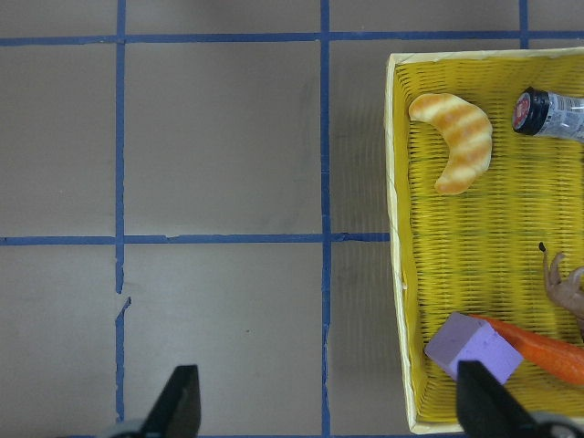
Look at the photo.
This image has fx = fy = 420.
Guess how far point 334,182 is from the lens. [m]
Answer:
0.497 m
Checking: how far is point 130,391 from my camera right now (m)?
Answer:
0.503 m
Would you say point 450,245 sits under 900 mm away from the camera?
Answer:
Yep
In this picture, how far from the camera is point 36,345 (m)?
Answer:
0.505 m
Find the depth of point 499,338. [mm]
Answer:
427 mm
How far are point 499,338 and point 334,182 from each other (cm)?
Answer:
23.9 cm
